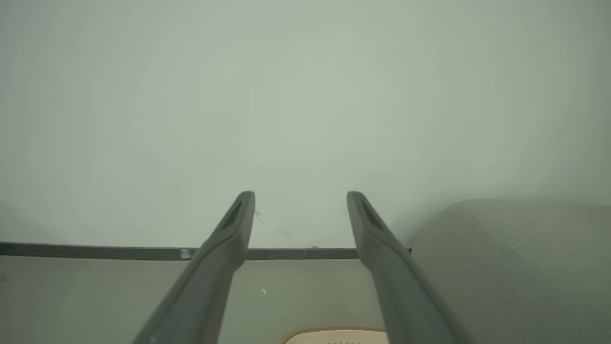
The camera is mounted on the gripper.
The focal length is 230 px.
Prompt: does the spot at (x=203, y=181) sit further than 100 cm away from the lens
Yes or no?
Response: no

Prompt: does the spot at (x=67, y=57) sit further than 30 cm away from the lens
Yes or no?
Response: yes

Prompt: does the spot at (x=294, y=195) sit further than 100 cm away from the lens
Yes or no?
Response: no

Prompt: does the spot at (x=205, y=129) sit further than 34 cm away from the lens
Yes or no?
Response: yes

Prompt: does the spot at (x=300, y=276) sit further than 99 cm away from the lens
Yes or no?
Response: no

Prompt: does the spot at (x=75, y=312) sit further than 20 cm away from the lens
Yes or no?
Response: yes

